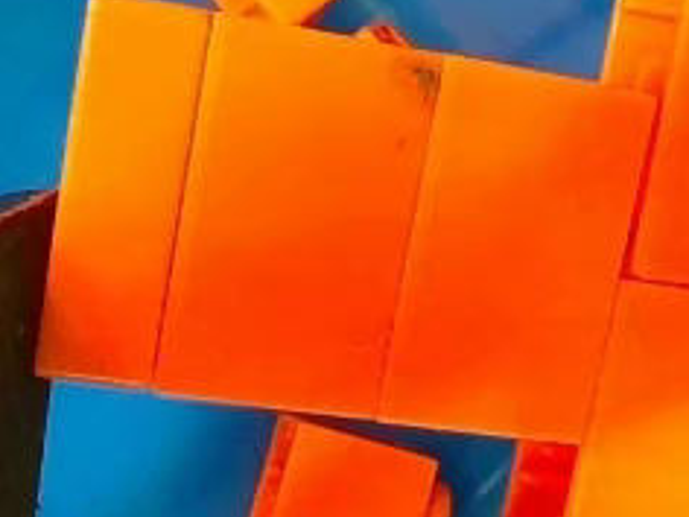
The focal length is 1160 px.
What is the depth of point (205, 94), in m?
0.092
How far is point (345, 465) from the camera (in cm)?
14.2
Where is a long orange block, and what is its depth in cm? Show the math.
Pixel: (538, 153)
Edges: (482, 433), (551, 78)
Size in the image = √((551 − 482)² + (433 − 78)²) = 362 px
Actual size ≈ 3.0 cm
Distance from the camera = focal length × actual size / size in the image = 1160 × 3.0 / 362 = 9.6 cm
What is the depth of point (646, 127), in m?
0.095
